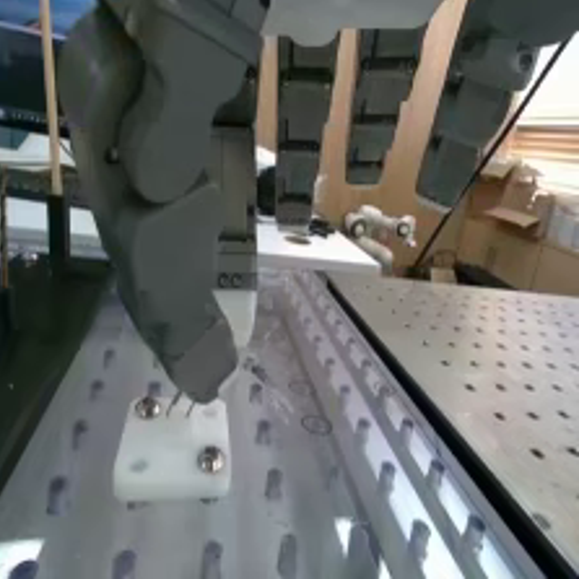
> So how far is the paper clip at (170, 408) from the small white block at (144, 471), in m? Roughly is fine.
That's roughly 0.03 meters.
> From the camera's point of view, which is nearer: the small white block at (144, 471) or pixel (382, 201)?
Pretty sure it's the small white block at (144, 471).
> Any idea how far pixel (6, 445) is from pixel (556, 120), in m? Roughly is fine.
About 3.53 meters.
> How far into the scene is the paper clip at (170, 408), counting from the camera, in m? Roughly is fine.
The camera is 0.15 meters from the paper clip at (170, 408).
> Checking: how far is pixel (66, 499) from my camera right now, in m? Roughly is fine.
Somewhere near 0.12 meters.
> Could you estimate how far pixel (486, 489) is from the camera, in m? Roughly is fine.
Roughly 0.16 meters from the viewpoint.
